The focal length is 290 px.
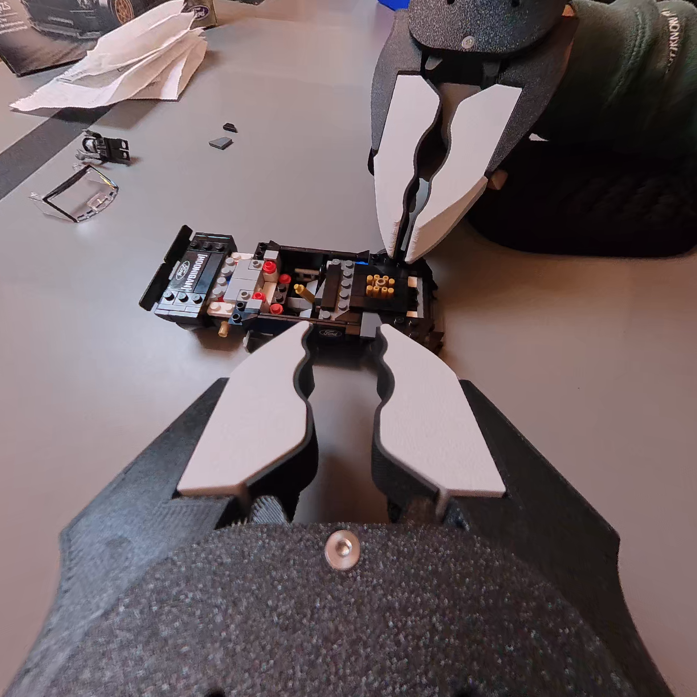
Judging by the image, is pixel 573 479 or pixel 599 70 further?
pixel 599 70

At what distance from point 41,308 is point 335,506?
22.3 cm

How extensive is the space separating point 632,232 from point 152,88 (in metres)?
0.48

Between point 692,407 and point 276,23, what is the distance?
0.67 m

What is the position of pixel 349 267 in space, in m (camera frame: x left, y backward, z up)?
(-0.001, -0.181, 0.050)

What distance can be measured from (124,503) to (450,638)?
0.06m

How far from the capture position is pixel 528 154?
0.830 feet

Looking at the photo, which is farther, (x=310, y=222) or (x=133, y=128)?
(x=133, y=128)

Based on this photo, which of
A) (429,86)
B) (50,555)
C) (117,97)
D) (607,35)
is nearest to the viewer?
(50,555)

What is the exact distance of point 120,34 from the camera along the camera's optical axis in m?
0.29

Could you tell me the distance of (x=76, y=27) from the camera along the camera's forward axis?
0.34m

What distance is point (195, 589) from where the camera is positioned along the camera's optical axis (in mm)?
44

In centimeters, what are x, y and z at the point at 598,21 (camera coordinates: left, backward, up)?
(-15.8, -18.4, 20.6)

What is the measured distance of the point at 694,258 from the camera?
22.4 cm

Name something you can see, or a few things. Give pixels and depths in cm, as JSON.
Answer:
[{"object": "lego car", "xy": [294, 286], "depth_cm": 17.2}, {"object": "grey table", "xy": [565, 377], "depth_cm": 17.5}, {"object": "crumpled white paper", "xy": [124, 64], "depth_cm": 29.4}, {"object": "small black sub-assembly", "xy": [107, 147], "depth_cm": 25.8}]

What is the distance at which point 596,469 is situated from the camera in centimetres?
15.1

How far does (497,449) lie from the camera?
0.07m

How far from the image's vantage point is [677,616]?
0.12 metres
